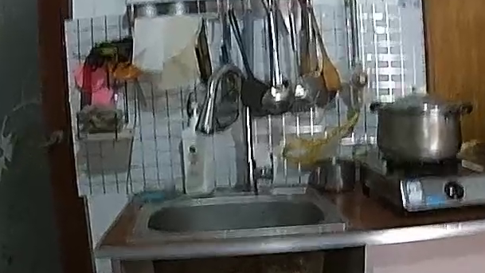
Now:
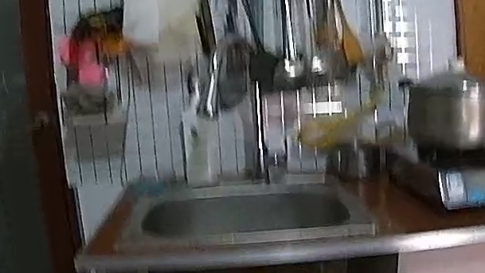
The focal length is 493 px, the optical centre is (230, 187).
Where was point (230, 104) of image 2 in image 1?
[224, 125]
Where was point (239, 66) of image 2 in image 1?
[232, 93]
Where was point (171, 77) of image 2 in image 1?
[173, 103]
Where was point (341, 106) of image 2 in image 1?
[321, 127]
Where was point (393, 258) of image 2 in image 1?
[360, 250]
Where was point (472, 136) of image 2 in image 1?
[432, 149]
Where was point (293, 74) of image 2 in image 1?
[279, 99]
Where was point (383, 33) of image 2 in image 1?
[359, 62]
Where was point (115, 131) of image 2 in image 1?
[122, 148]
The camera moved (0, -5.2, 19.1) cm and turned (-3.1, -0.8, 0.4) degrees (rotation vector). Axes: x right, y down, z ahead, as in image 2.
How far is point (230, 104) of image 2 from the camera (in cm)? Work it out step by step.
Match in image 1: (224, 125)
Lens distortion: small
With the camera's turn undone = (224, 125) rotated by (3.1, 0.8, -0.4) degrees = (230, 98)
Parallax in y = 98 - 104 = -6 px, too small to triangulate
Estimated depth ≈ 130.5 cm
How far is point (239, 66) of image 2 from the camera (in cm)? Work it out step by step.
Match in image 1: (232, 93)
Lens distortion: small
With the camera's turn undone = (232, 93) rotated by (3.1, 0.8, -0.4) degrees = (238, 65)
Parallax in x = 238 - 239 = -1 px, too small to triangulate
Estimated depth ≈ 125.1 cm
